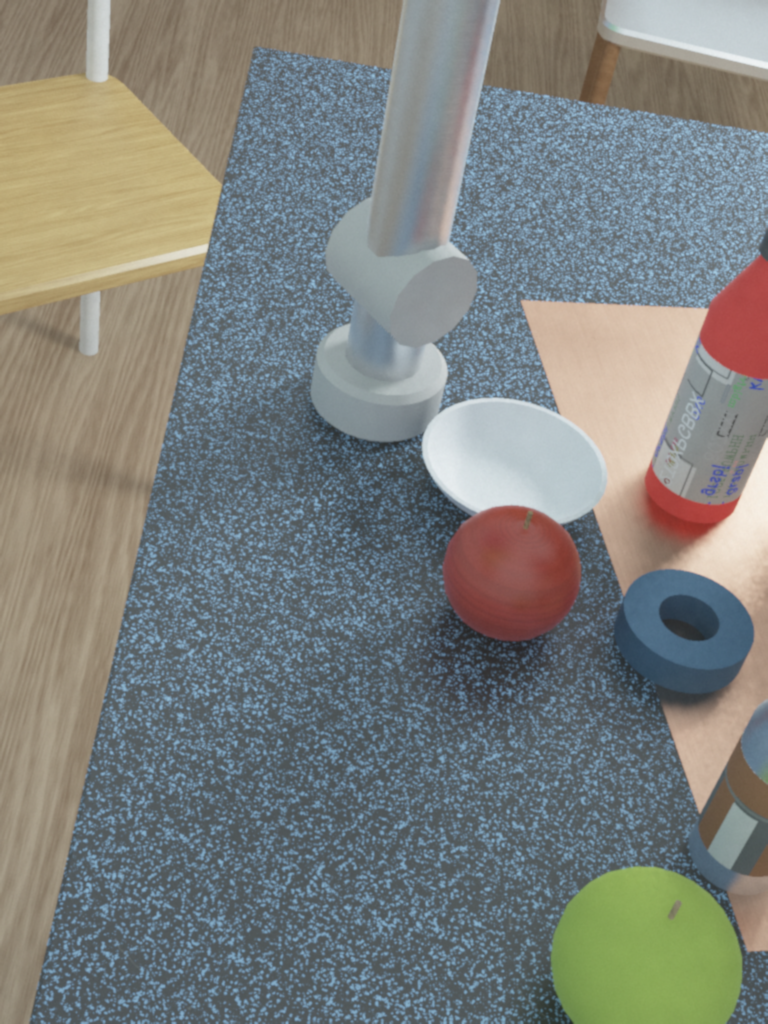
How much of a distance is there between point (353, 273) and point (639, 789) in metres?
0.309

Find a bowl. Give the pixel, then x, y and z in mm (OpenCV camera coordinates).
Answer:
(514,459), at (75, -30, 852)

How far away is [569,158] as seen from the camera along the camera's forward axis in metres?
1.124

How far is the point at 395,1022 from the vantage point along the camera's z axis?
595 millimetres

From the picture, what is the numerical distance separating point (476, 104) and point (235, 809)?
14.19 inches

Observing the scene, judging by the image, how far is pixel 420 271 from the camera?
770mm

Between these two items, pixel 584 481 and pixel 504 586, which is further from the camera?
pixel 584 481

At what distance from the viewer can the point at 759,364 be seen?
0.766m

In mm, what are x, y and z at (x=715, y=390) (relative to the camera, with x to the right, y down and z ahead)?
(176, -64, 786)

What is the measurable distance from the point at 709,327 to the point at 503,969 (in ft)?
1.148

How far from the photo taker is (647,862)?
67.0cm

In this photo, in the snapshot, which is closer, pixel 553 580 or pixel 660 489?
pixel 553 580

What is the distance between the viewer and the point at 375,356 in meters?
0.825

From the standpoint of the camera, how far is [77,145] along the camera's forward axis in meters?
1.842

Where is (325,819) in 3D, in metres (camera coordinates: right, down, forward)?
(-0.026, 0.137, 0.659)

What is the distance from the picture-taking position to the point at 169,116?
2825mm

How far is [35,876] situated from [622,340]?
99.1cm
